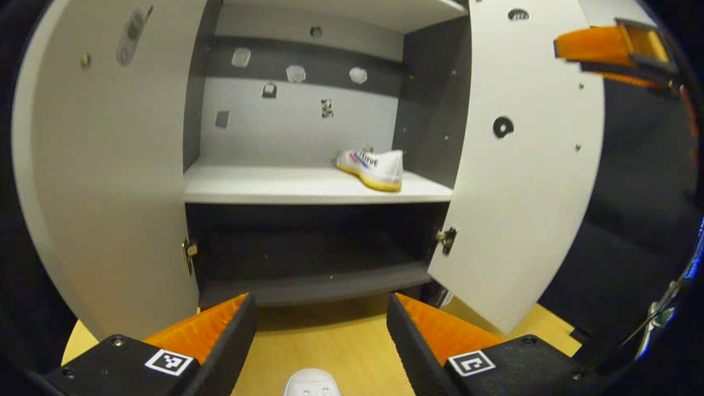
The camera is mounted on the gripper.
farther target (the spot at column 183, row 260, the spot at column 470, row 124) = spot at column 470, row 124
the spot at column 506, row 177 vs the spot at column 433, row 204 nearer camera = spot at column 506, row 177
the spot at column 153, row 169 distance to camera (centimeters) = 18.3
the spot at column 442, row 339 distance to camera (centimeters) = 9.8
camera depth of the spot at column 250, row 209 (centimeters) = 58.7
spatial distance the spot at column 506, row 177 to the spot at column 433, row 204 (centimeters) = 18.5
